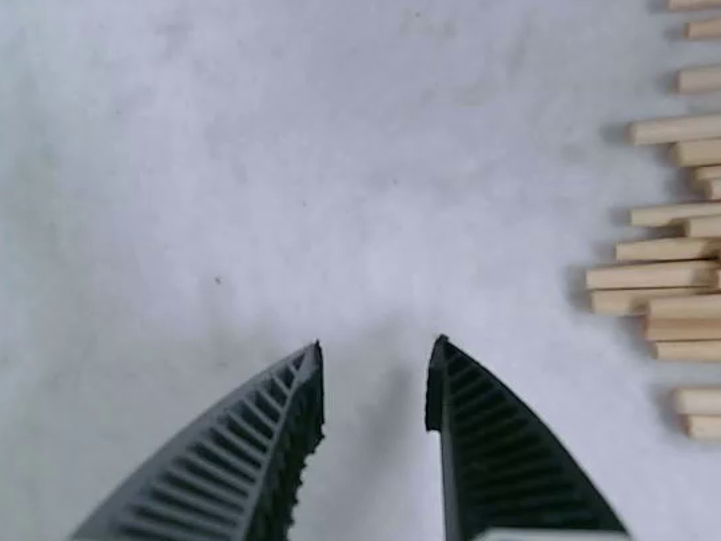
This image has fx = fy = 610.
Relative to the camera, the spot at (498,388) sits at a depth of 11.2 cm.
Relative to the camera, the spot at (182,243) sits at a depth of 13.6 cm.
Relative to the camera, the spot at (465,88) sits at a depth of 13.2 cm.
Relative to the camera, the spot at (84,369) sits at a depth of 13.7 cm.
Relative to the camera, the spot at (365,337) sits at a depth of 13.1 cm.
